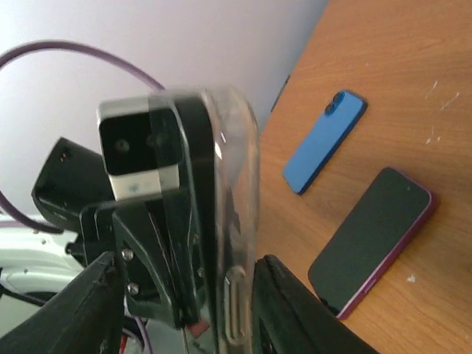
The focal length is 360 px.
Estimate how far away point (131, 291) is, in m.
0.202
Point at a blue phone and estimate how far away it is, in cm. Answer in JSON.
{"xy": [346, 108], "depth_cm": 46.1}
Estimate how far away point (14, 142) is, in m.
0.690
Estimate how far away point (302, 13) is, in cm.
75.2
